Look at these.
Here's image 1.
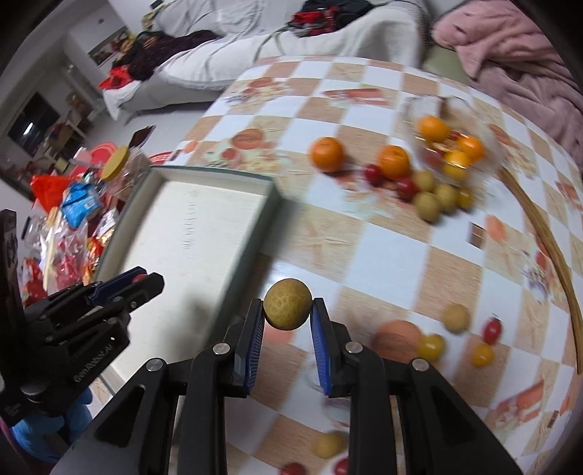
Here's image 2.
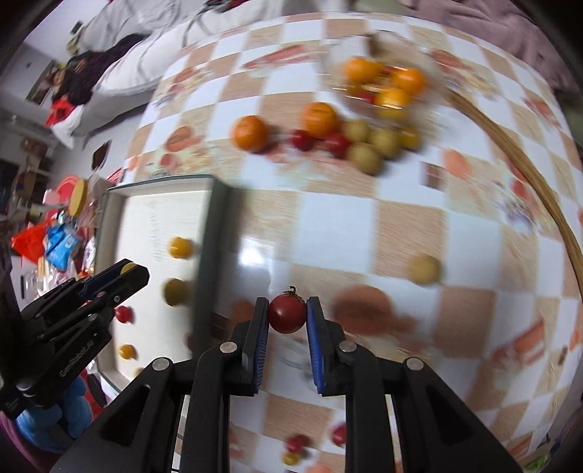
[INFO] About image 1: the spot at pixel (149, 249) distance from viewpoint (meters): 0.25
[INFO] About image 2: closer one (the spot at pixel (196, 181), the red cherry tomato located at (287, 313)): red cherry tomato located at (287, 313)
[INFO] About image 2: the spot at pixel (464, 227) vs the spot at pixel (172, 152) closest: spot at pixel (464, 227)
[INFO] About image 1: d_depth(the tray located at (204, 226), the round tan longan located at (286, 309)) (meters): 0.13
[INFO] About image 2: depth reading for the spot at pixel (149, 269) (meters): 0.24
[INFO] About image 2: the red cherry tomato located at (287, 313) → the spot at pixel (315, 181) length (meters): 0.13
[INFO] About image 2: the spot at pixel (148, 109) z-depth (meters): 0.30
